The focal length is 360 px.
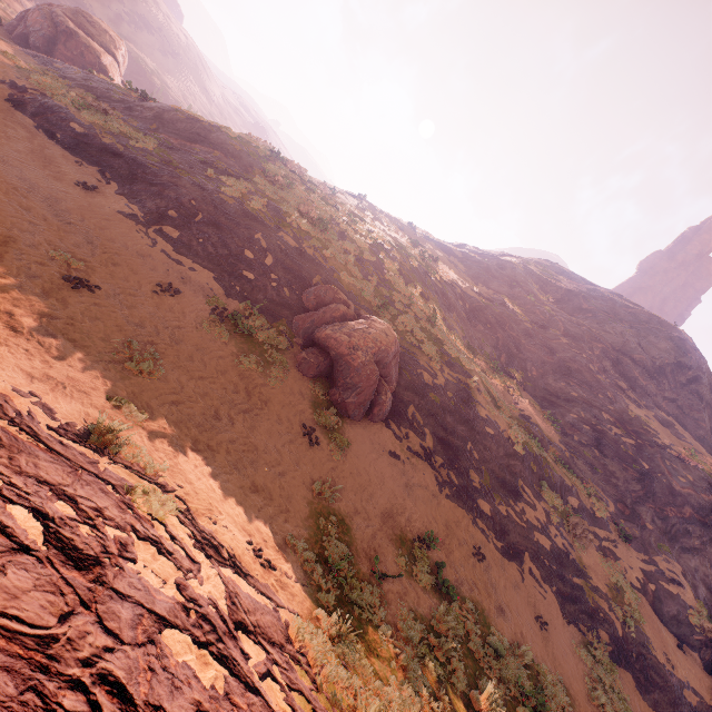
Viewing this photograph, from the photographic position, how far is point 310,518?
25.1 ft

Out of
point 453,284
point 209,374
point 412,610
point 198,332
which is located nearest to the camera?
point 412,610

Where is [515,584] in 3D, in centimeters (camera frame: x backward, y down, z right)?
(-1187, 762, 532)

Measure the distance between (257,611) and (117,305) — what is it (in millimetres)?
7785

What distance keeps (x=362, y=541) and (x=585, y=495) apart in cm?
1520

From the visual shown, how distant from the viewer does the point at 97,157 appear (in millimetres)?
14086

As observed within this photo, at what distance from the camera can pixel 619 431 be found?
2395 cm

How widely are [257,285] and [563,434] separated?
1990cm

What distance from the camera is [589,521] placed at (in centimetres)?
1686

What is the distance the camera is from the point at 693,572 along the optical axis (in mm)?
18031

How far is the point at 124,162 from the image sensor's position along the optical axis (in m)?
14.4

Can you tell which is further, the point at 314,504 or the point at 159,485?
the point at 314,504

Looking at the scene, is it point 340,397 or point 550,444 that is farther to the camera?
point 550,444

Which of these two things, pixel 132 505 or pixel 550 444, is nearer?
pixel 132 505

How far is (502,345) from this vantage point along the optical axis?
26859 millimetres

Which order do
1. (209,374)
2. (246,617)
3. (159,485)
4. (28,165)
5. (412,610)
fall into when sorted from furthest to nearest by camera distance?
1. (28,165)
2. (209,374)
3. (412,610)
4. (159,485)
5. (246,617)

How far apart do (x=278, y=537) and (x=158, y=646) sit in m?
4.15

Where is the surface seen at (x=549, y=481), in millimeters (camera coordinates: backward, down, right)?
(-16875, 5933, 9149)

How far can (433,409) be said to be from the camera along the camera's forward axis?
14820 millimetres

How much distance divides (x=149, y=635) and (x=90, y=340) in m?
6.47

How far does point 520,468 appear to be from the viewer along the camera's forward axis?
1583 centimetres

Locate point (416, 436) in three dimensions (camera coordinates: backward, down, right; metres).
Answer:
(-13.46, 3.05, 2.29)

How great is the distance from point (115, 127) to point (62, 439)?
17.2 meters
